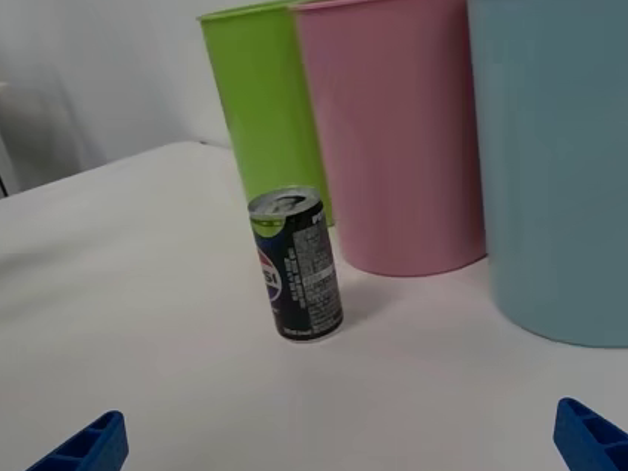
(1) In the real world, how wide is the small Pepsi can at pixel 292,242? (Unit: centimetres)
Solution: 5.0 cm.
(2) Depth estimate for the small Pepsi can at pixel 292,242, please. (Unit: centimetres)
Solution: 39.1 cm.
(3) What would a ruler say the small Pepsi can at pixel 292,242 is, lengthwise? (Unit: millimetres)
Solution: 110 mm.
